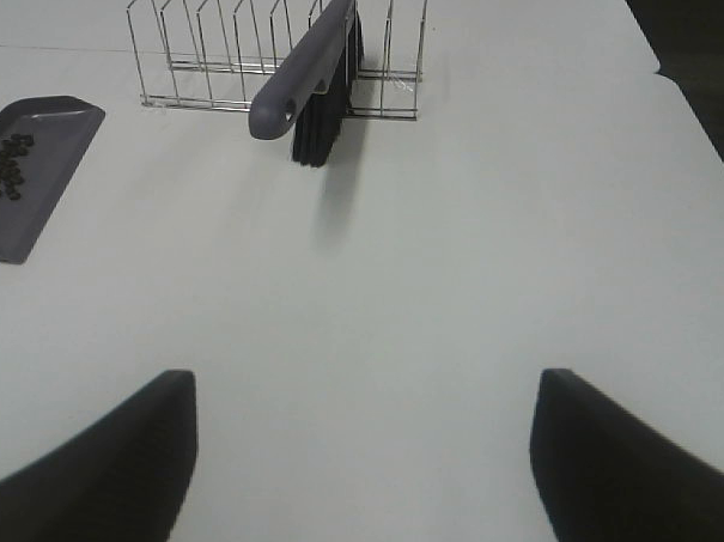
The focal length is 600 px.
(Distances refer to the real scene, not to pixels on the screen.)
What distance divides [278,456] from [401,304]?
0.14 m

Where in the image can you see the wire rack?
[235, 55]

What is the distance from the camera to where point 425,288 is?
464 millimetres

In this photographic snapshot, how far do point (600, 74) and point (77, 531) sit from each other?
28.87 inches

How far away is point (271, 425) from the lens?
1.270 feet

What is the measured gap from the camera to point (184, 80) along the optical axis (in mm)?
678

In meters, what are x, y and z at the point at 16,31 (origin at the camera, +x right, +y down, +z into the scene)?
(-0.434, -0.301, 0.754)

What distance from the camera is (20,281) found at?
469 mm

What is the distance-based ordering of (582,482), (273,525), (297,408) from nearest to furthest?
(582,482) < (273,525) < (297,408)

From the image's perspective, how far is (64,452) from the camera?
8.4cm

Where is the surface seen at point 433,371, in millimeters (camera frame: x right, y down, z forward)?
(49, 69, 414)

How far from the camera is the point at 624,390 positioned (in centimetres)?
40.4

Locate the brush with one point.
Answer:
[308,73]

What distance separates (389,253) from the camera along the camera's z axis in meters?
0.49

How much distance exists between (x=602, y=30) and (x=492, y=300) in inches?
19.52

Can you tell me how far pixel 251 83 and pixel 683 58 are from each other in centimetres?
227.5

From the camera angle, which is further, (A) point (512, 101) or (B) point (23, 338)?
(A) point (512, 101)

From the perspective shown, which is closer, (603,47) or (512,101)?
(512,101)

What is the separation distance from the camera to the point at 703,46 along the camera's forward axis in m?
2.43
